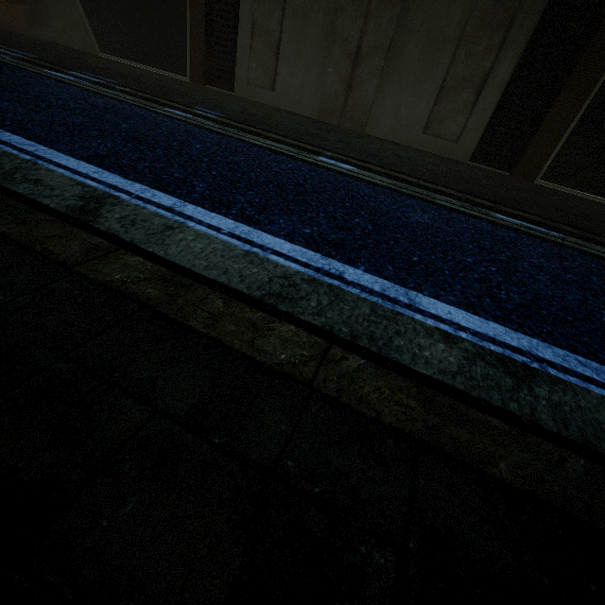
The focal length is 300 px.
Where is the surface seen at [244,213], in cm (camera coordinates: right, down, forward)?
(-47, -72, 245)

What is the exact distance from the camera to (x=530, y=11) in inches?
268

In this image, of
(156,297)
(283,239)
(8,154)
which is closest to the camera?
(156,297)

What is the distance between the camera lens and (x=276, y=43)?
353 inches

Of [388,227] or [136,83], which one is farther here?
[136,83]

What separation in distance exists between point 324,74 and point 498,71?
14.9ft

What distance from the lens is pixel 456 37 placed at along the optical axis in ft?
24.5

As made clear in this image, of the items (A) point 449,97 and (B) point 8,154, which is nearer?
(B) point 8,154

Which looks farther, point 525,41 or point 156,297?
point 525,41

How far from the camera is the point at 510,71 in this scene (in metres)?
7.39

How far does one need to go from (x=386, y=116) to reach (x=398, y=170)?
190 inches

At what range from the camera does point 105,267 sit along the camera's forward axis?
149cm

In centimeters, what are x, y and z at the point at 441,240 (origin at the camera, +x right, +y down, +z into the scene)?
(136, -60, 294)

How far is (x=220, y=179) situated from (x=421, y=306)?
229cm

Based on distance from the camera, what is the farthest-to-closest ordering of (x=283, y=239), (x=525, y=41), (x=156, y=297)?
(x=525, y=41), (x=283, y=239), (x=156, y=297)

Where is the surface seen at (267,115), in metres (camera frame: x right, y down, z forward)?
(-0.86, -4.66, 7.55)

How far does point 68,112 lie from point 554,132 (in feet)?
33.5

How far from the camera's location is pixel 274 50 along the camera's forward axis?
907 cm

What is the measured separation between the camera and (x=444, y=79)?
7.90 metres

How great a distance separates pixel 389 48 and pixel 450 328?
9.48m

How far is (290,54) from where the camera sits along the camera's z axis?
29.5 feet

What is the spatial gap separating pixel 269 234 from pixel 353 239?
0.71 meters

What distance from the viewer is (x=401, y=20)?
7711 mm
